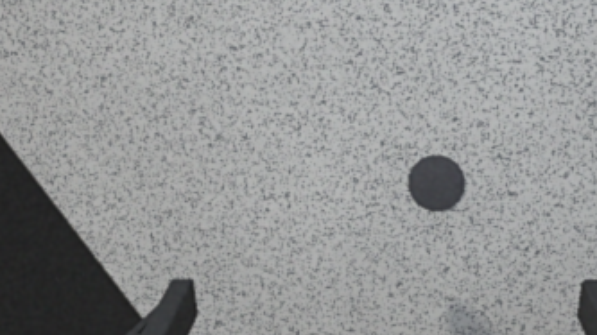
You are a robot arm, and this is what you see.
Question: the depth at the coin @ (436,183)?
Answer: I'd estimate 274 mm.

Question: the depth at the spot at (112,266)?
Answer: I'd estimate 334 mm.

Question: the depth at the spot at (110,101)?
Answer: I'd estimate 321 mm.

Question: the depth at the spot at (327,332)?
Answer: I'd estimate 303 mm.

